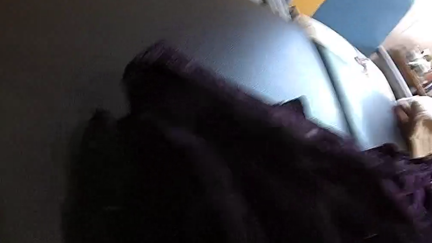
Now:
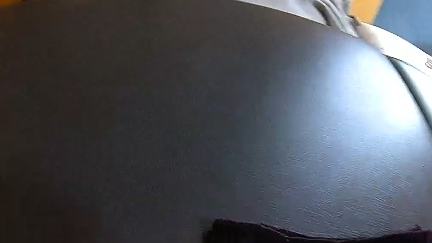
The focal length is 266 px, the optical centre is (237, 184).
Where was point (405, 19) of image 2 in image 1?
[345, 17]
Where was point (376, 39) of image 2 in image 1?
[311, 29]
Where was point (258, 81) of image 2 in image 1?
[183, 36]
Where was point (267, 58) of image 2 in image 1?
[196, 21]
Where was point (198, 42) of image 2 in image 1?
out of view
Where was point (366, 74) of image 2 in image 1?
[286, 50]
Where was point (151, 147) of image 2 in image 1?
[81, 74]
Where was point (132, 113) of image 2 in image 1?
[70, 46]
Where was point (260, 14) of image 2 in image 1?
out of view
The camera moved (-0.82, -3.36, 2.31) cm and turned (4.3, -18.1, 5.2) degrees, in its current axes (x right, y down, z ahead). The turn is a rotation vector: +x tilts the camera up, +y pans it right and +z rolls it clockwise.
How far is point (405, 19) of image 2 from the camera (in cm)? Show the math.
In image 1: (345, 17)
Lens distortion: too large to triangulate
Estimated depth ≈ 69.0 cm
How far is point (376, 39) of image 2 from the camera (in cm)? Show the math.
In image 1: (311, 29)
Lens distortion: too large to triangulate
Estimated depth ≈ 62.3 cm
